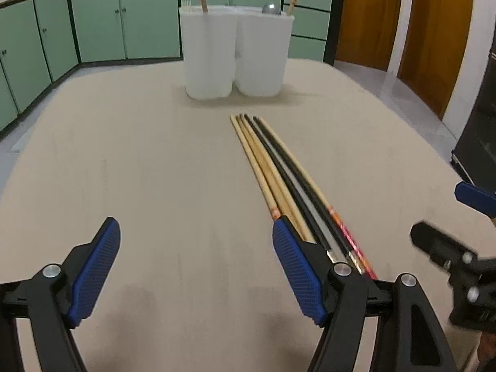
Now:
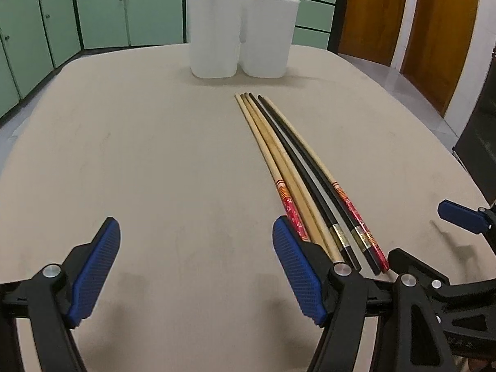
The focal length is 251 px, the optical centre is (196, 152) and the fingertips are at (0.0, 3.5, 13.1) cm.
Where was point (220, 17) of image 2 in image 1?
[214, 36]
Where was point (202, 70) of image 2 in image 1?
[197, 91]
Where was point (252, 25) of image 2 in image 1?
[247, 42]
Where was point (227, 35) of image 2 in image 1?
[221, 54]
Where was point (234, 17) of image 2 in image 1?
[228, 36]
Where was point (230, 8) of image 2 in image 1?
[224, 28]
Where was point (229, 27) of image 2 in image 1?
[223, 46]
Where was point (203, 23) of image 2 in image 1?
[197, 43]
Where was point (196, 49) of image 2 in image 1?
[191, 69]
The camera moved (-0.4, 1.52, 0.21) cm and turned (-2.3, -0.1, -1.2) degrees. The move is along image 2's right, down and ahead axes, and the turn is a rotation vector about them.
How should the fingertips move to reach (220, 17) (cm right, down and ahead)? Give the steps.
In image 1: (214, 36)
Lens distortion: too large to triangulate
Depth by eye ≈ 27.9 cm
Right of the camera ≈ 3.0 cm
Down from the camera ≈ -16.9 cm
Offset = (right, down, depth) - fingertips = (3.0, -16.9, 27.9) - (0.0, 3.5, 13.1) = (3.0, -20.4, 14.8) cm
Between the fingers? no
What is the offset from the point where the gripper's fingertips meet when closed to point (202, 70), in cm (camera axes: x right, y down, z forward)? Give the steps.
In image 1: (197, 91)
Lens distortion: too large to triangulate
Depth by eye ≈ 33.6 cm
Right of the camera ≈ 0.9 cm
Down from the camera ≈ -11.4 cm
Offset = (right, down, depth) - fingertips = (0.9, -11.4, 33.6) - (0.0, 3.5, 13.1) = (0.9, -14.9, 20.5) cm
Between the fingers? no
